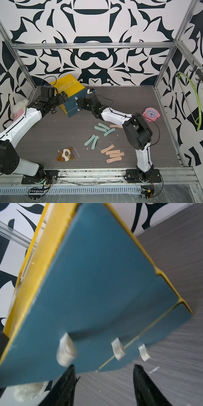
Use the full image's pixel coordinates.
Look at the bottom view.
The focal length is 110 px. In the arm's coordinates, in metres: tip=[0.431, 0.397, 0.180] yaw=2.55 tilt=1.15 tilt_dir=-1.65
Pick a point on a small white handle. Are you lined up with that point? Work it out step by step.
Small white handle: at (118, 349)
Going straight down, the gripper lands at: (176, 368)
Error right in the picture ≈ -0.023 m
Error up in the picture ≈ 0.020 m
Picture right, in the arm's axes = (cos(yaw), sin(yaw)) = (cos(2.55), sin(2.55)) = (-0.830, 0.558)
Picture up, in the arm's axes = (-sin(yaw), cos(yaw)) = (-0.558, -0.830)
Move = error right × picture right + error up × picture up = -0.023 × (-0.830, 0.558) + 0.020 × (-0.558, -0.830) = (0.008, -0.029) m
Target = tip + move = (0.431, 0.397) + (0.008, -0.029) = (0.439, 0.368) m
Length of the move = √(0.008² + (-0.029)²) = 0.030 m
Lined up (within 0.02 m)? 0.030 ≥ 0.02, so no
